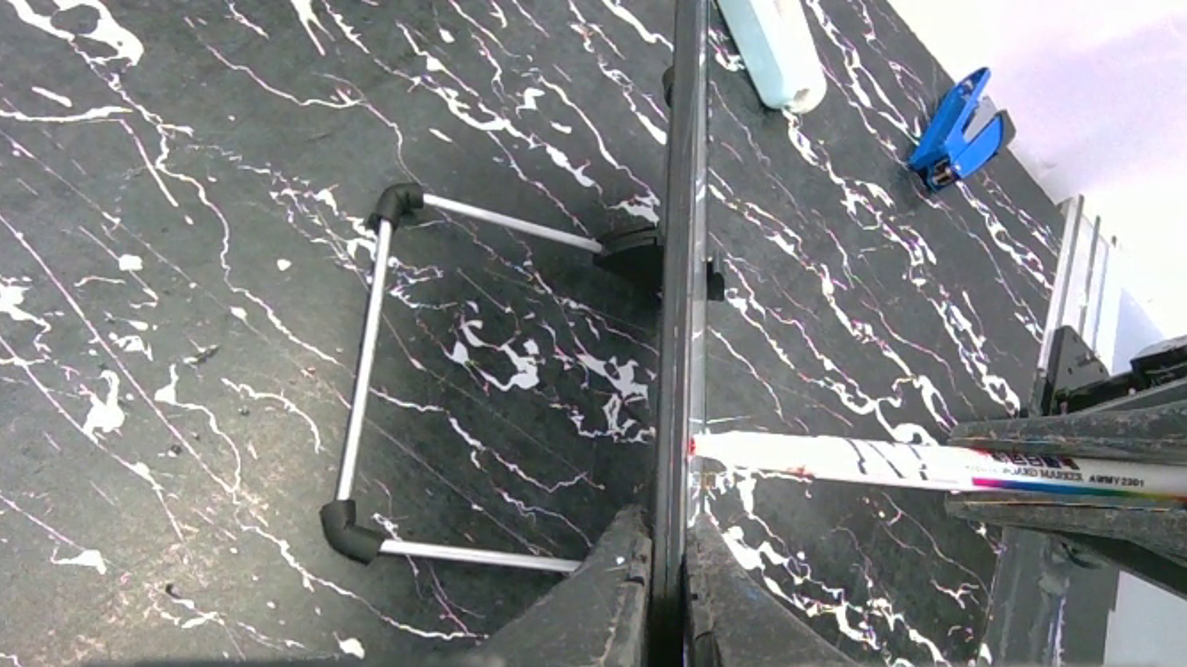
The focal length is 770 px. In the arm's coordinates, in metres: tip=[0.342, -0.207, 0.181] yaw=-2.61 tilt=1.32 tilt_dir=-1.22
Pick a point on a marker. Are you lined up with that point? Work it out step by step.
Marker: pixel (826, 458)
Going straight down, the gripper lands at: (399, 627)
Error right in the image: about 0.040 m
Error up in the image: about 0.021 m
Image right, in the arm's axes = (cos(yaw), sin(yaw)) = (cos(-2.61), sin(-2.61)) = (-0.862, -0.507)
Image up, in the arm's axes = (-sin(yaw), cos(yaw)) = (0.507, -0.862)
Move = error right * image right + error up * image up = 0.040 * (-0.862, -0.507) + 0.021 * (0.507, -0.862) = (-0.024, -0.038) m
New position = tip + move = (0.342, -0.207) + (-0.024, -0.038) = (0.318, -0.245) m
Length of the move = sqrt((-0.024)^2 + (-0.038)^2) = 0.045 m
Lined up (within 0.02 m)? 0.045 >= 0.02, so no
